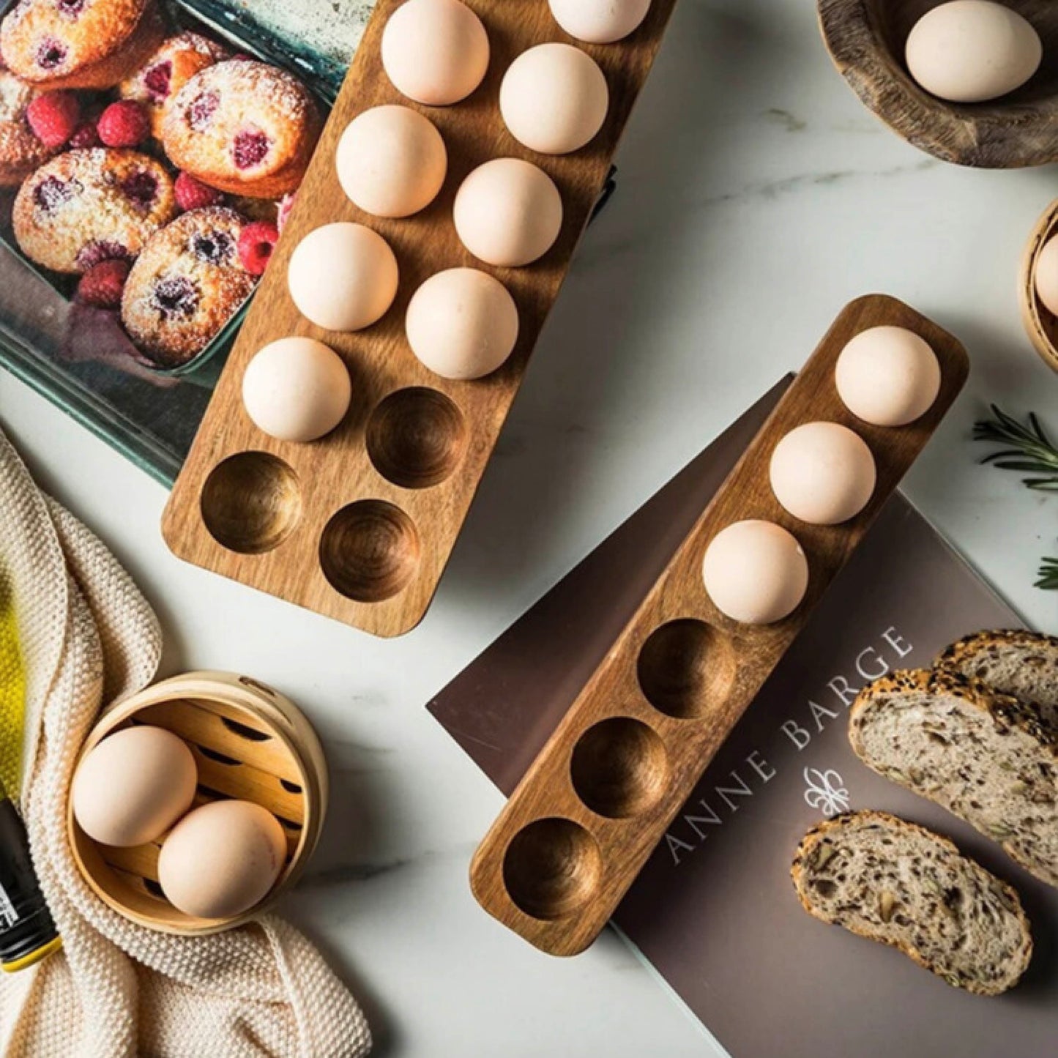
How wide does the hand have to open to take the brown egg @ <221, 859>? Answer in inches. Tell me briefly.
Approximately 1.8in.
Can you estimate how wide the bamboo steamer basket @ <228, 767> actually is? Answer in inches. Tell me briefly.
I'd estimate 4.6in.
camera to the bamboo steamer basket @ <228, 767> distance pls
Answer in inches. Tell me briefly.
Estimated at 31.5in.
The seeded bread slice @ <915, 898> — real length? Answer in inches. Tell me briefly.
Around 4.4in long.
